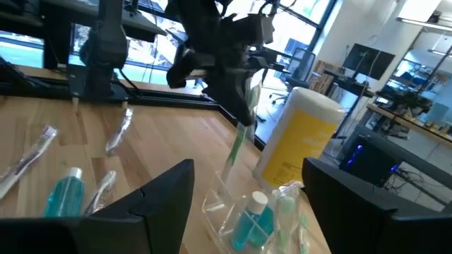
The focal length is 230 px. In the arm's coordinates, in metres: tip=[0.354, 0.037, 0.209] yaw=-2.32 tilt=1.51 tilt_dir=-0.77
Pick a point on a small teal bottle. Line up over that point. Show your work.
Small teal bottle: at (65, 200)
Going straight down, the gripper lands: below the picture
Offset right in the picture ≈ -0.172 m
Offset up in the picture ≈ 0.129 m
Picture right, in the arm's axes = (cos(yaw), sin(yaw)) = (cos(-2.32), sin(-2.32)) = (-0.681, -0.732)
Picture up, in the arm's axes = (-sin(yaw), cos(yaw)) = (0.732, -0.681)
Move = offset right × picture right + offset up × picture up = -0.172 × (-0.681, -0.732) + 0.129 × (0.732, -0.681) = (0.212, 0.038) m
Goal = tip + move = (0.354, 0.037) + (0.212, 0.038) = (0.566, 0.075) m
Distance to move = √(0.212² + 0.038²) = 0.215 m
Lined up to begin with (within 0.02 m)? 0.215 ≥ 0.02, so no
